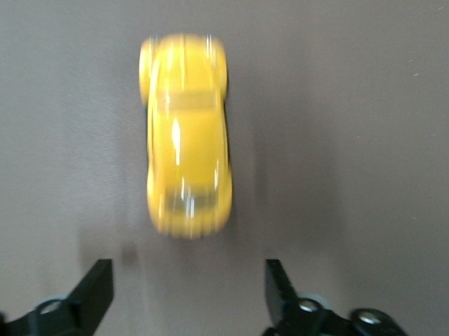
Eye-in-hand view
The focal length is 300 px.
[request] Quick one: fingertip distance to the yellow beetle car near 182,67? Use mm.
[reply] approximately 106 mm
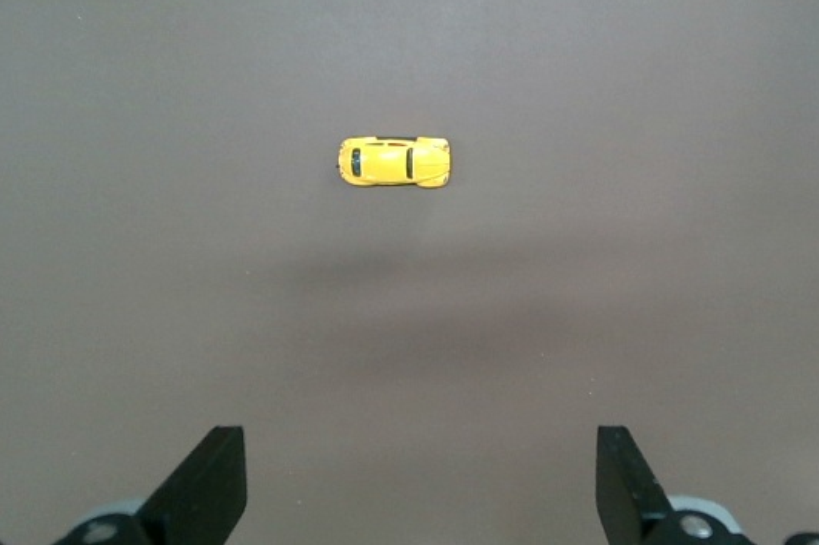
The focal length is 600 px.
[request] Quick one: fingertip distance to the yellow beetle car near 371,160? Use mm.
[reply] approximately 407 mm
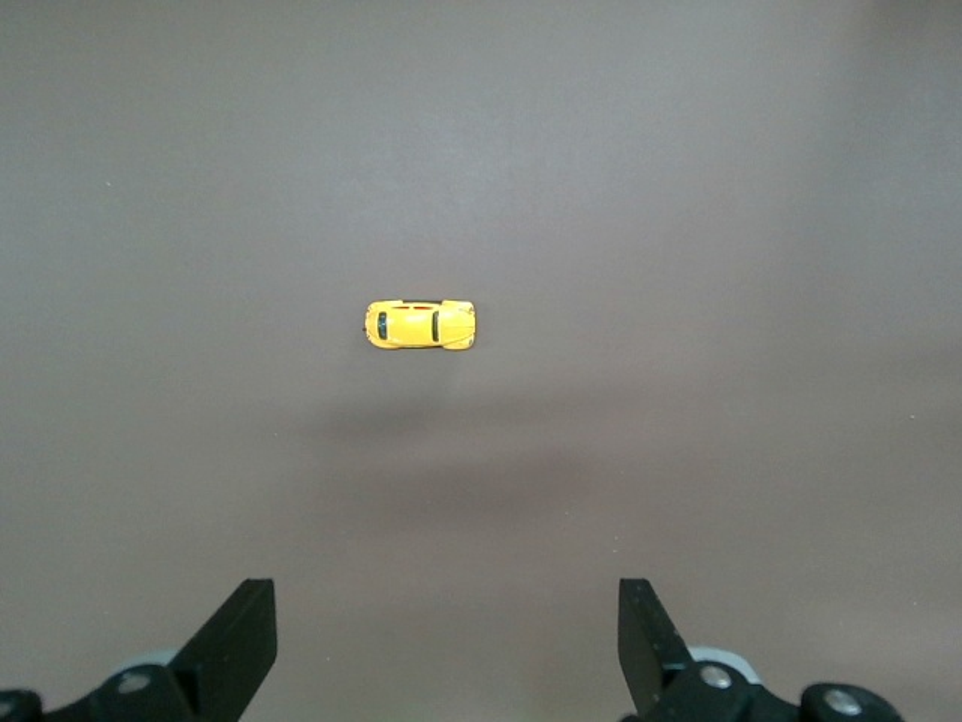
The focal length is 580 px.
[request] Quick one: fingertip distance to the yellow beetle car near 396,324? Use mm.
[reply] approximately 401 mm
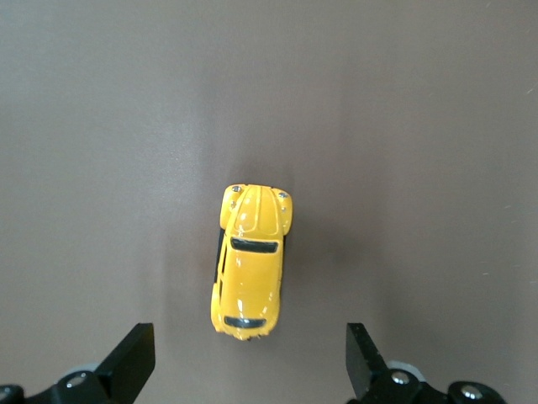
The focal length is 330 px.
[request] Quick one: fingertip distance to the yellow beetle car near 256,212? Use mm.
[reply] approximately 70 mm
